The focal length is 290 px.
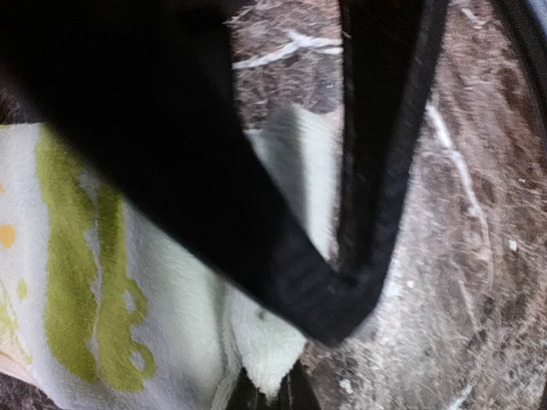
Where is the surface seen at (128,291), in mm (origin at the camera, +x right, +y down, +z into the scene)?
(-48, 30, 92)

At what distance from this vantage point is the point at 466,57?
4.52 inches

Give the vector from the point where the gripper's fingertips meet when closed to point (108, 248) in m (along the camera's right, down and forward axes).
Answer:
(-0.059, -0.039, 0.002)

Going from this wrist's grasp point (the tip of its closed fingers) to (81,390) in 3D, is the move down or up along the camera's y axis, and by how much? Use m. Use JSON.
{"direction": "down", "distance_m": 0.023}

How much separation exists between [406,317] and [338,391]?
0.141ft

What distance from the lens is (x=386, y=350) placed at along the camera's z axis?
10.7 cm

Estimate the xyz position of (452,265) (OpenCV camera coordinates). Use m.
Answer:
(0.081, 0.026, 0.108)

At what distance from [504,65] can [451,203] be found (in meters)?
0.097

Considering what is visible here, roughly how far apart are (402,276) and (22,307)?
160 millimetres

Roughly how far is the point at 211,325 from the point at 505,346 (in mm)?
147

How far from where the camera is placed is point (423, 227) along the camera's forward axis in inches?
4.32

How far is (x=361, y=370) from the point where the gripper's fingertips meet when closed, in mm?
43

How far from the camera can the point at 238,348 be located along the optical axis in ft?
0.274

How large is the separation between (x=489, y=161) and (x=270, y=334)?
0.125m

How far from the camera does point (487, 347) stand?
0.105 metres

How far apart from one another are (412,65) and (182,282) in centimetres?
8.8

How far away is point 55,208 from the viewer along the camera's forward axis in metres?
0.094

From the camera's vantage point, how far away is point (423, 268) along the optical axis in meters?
0.109

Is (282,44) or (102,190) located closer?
(102,190)

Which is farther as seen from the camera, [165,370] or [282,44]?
[282,44]

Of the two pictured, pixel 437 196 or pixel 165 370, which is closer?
pixel 165 370

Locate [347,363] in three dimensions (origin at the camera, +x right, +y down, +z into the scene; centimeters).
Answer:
(3.4, 6.5, 10.7)

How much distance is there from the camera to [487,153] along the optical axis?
4.39 inches

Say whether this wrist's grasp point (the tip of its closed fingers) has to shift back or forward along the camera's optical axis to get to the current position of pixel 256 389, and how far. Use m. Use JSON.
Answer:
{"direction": "back", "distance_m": 0.025}

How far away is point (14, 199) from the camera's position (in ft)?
0.304
